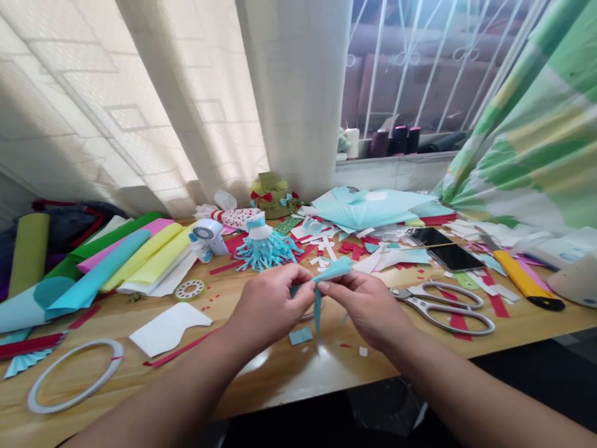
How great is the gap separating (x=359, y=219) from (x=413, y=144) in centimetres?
44.0

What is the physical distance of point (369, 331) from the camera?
19.0 cm

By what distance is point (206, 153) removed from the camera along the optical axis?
19.29 inches

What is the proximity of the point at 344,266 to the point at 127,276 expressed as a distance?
0.453 m

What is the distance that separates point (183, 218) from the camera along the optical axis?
2.167 ft

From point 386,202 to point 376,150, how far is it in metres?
0.239

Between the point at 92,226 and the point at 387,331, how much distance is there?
734 mm

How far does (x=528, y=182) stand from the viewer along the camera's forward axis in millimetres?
416

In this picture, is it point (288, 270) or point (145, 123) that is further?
point (145, 123)

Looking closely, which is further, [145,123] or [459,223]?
[459,223]

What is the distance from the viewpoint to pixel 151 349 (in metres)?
0.287

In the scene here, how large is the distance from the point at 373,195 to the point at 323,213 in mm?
204

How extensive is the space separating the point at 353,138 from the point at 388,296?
60.9cm

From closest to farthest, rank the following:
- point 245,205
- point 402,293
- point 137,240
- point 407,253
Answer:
point 402,293, point 407,253, point 137,240, point 245,205

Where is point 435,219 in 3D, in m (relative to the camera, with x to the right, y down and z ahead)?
(0.405, -0.019, 0.573)

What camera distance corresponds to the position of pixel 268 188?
0.582 meters

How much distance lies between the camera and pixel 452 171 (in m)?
0.547

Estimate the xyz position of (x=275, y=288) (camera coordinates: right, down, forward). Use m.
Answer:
(-0.021, 0.082, 0.188)

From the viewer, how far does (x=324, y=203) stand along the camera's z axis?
24.77 inches

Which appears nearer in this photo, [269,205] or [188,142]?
[188,142]

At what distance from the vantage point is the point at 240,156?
544 mm

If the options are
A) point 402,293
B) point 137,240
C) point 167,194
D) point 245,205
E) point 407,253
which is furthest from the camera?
point 245,205

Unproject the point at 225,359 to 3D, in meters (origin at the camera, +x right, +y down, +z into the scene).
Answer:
(-0.063, 0.155, 0.170)
